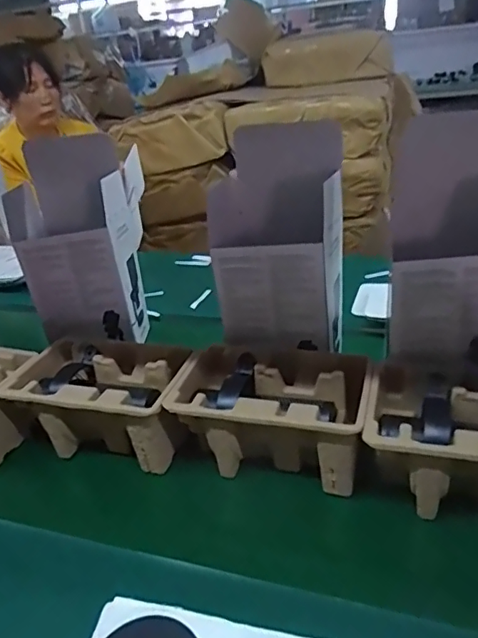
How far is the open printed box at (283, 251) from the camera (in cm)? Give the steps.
Endpoints: (276, 124), (274, 347)
Actual size ≈ 30.2 cm
Apparent size = √((276 − 274)² + (347 − 124)²) = 223 px
Focal length ≈ 510 px
Depth = focal length × actual size ÷ apparent size = 510 × 30.2 ÷ 223 = 69.1 cm
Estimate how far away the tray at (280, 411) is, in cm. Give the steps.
Endpoints: (163, 405), (366, 405)
Actual size ≈ 25.0 cm
Apparent size = 366 − 163 = 203 px
Depth = focal length × actual size ÷ apparent size = 510 × 25.0 ÷ 203 = 62.8 cm
